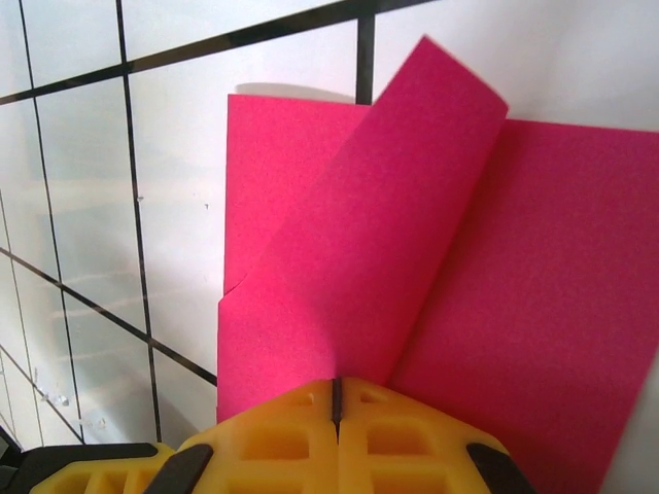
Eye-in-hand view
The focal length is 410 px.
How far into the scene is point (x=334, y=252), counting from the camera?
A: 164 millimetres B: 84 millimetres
B
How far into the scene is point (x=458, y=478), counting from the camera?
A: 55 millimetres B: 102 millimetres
A
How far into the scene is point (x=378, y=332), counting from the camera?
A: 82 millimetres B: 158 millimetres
A
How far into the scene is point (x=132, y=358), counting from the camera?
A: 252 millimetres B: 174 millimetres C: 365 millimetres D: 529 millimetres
B
